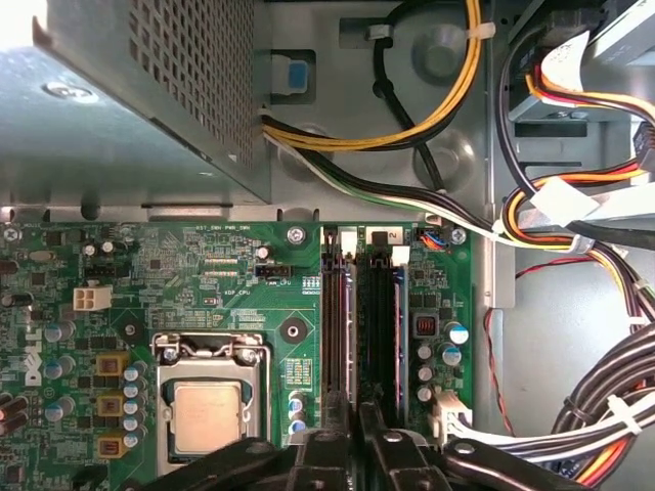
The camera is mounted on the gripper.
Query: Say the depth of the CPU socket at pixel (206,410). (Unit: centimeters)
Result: Around 17.9 cm
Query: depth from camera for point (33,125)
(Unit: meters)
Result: Around 0.071 m
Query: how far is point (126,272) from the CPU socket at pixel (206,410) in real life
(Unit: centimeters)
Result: Around 7.2 cm
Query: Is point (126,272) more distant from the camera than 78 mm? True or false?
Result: True
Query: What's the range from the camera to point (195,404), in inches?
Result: Around 7.1 in
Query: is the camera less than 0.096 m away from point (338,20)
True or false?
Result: False
